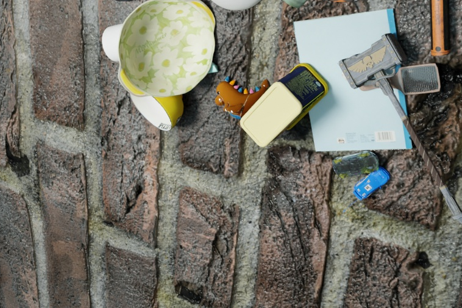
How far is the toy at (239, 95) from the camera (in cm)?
108.2
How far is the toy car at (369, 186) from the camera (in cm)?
102.0
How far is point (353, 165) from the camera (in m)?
1.015
